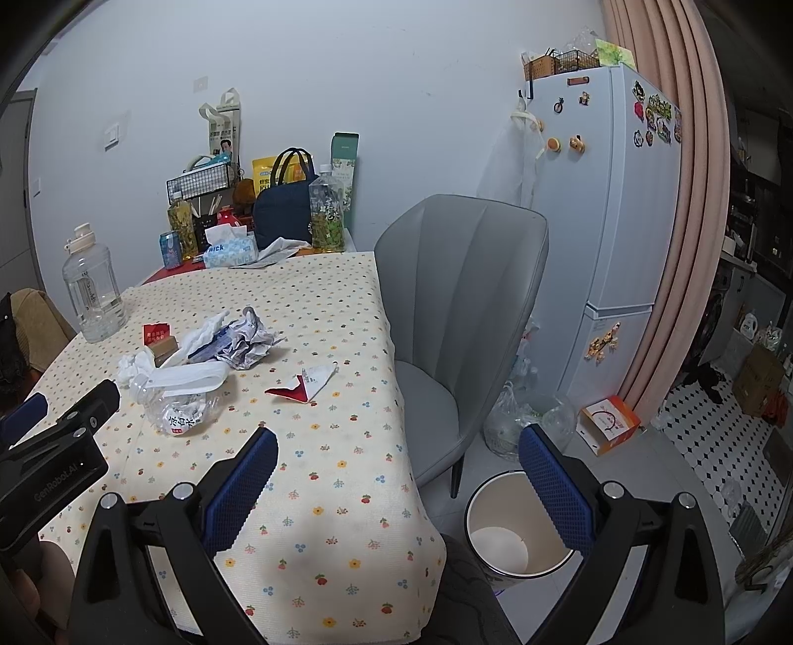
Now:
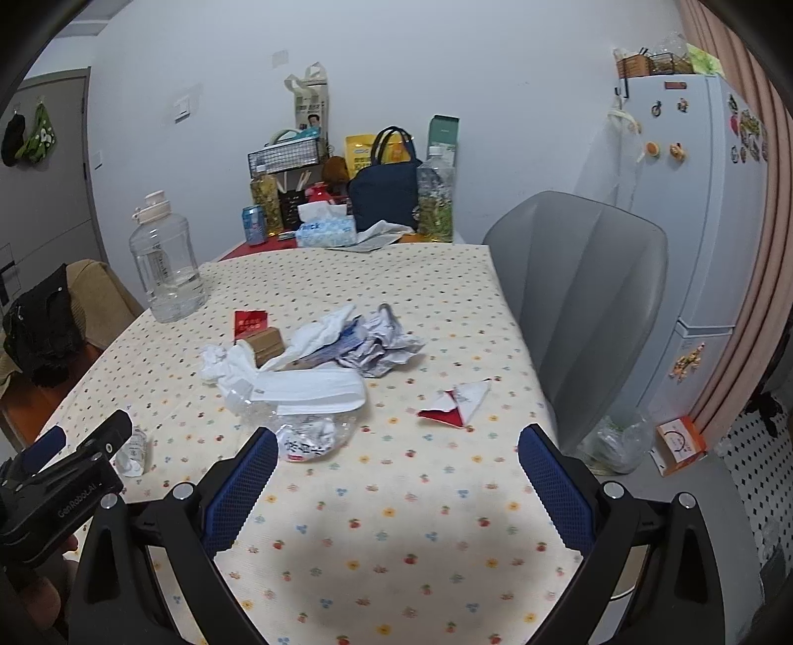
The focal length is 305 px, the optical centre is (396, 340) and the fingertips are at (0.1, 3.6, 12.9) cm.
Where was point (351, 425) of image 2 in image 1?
[216, 403]
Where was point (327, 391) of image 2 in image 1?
[197, 377]
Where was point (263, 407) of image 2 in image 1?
[155, 393]
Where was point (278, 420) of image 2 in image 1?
[164, 402]
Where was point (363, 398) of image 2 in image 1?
[223, 380]
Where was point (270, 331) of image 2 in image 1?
[168, 339]
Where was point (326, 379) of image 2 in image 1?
[201, 369]
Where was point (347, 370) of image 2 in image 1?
[218, 362]
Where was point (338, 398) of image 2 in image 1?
[205, 381]
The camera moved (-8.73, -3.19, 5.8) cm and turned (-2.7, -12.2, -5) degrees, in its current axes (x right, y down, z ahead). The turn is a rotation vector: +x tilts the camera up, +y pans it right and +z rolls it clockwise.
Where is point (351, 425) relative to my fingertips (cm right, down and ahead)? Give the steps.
In image 1: (216, 403)
Lens distortion: too large to triangulate
Depth by eye ≈ 24.6 cm
Right of the camera ≈ -3.7 cm
Down from the camera ≈ 7.1 cm
Offset = (right, down, depth) - fingertips = (-3.7, 7.1, 24.6) - (0.1, 3.6, 12.9) = (-3.8, 3.5, 11.7) cm
Between the fingers? no
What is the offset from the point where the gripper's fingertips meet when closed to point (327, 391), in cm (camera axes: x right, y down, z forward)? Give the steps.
In image 1: (197, 377)
Lens distortion: too large to triangulate
Depth by eye ≈ 23.7 cm
Right of the camera ≈ -5.5 cm
Down from the camera ≈ 4.1 cm
Offset = (right, down, depth) - fingertips = (-5.5, 4.1, 23.7) - (0.1, 3.6, 12.9) = (-5.6, 0.5, 10.8) cm
Between the fingers? no
